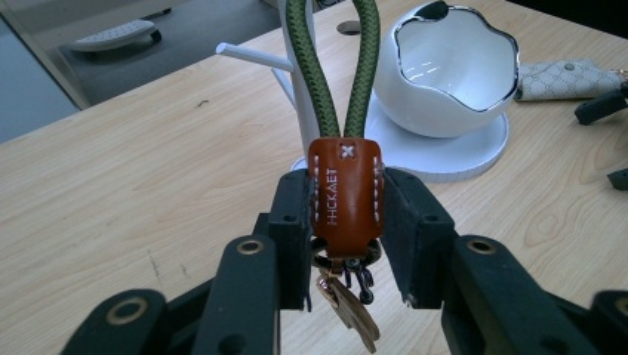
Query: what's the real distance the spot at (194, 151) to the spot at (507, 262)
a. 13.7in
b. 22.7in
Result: a
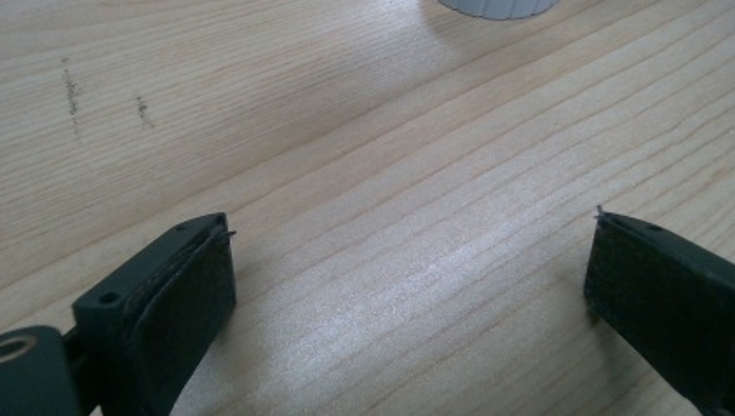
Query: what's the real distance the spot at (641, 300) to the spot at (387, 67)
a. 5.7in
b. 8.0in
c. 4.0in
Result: c
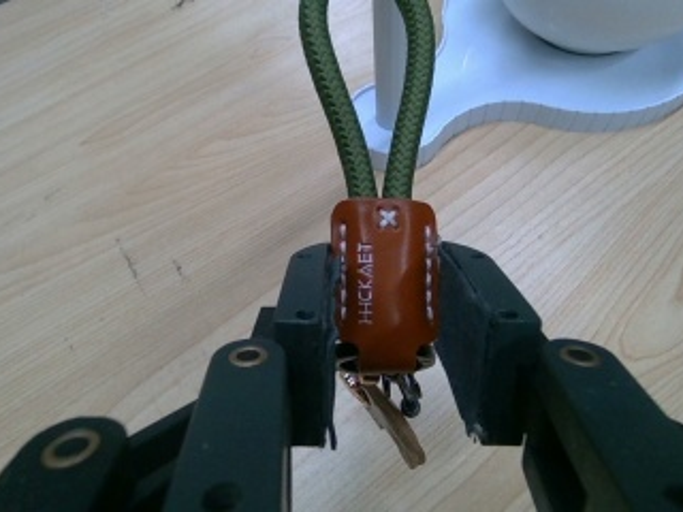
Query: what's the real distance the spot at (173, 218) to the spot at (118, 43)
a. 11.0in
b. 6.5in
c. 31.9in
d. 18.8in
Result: b
